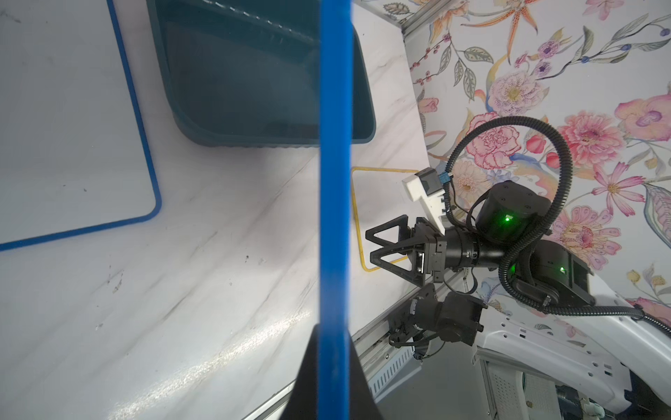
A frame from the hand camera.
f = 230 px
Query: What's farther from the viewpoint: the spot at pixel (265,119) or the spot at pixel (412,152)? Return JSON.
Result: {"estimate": "spot at pixel (412,152)"}
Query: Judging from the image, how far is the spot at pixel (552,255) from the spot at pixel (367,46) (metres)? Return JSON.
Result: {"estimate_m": 0.58}
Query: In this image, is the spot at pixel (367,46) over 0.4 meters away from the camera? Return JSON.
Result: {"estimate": true}
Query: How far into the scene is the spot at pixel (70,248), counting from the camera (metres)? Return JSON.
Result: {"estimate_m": 0.23}
